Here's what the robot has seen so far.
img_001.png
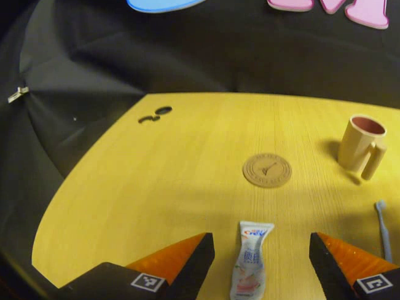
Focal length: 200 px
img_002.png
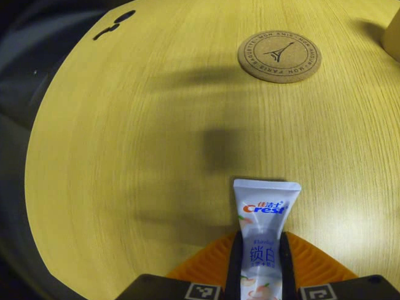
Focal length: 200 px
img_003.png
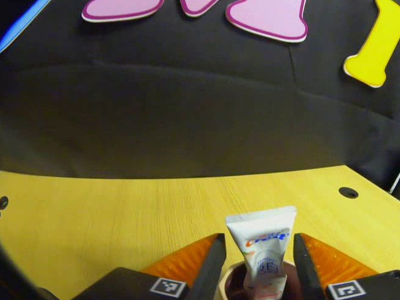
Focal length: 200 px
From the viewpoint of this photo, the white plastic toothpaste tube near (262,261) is 10.3 cm away.
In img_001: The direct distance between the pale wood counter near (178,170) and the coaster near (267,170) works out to 16.5 cm.
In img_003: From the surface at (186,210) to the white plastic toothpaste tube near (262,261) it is 25.2 cm.
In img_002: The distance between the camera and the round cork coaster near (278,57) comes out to 17.4 cm.
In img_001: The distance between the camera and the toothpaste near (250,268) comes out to 17.0 cm.
